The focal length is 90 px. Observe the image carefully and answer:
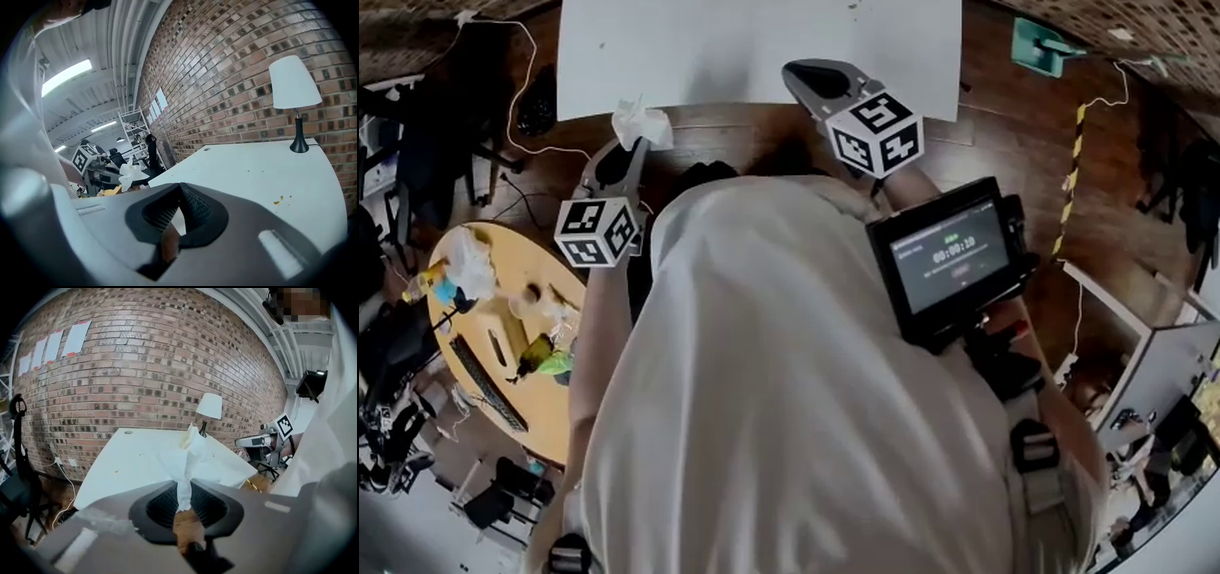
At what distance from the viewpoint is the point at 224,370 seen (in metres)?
0.720

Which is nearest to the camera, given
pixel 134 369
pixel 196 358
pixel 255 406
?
pixel 134 369

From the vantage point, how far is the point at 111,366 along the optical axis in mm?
460

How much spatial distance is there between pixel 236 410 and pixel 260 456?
933mm

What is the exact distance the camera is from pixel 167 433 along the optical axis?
27.40 inches

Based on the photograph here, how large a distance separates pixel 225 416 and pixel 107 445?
1.084 metres

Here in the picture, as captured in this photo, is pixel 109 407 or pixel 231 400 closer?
pixel 109 407

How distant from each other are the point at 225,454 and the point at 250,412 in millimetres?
1055

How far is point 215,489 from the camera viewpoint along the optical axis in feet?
0.241

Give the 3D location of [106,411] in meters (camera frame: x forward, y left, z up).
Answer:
(0.555, 0.550, 0.155)

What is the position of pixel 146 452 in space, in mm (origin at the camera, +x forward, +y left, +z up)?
(409, 155, -104)

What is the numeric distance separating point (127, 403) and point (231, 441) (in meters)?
1.304

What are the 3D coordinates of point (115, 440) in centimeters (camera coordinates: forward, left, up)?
(45.0, 36.7, -5.0)

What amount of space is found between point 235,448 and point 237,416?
0.562 m

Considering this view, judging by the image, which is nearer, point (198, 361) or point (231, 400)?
point (198, 361)

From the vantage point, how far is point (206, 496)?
68 mm

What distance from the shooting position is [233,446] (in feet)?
3.948

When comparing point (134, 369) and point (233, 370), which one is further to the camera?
point (233, 370)

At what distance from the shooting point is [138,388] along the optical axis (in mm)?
580

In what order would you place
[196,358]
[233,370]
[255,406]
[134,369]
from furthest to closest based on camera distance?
[255,406] > [233,370] > [196,358] > [134,369]

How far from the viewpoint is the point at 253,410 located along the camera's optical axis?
1077mm

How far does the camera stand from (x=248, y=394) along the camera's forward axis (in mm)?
927

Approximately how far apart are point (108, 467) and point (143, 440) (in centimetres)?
27.0
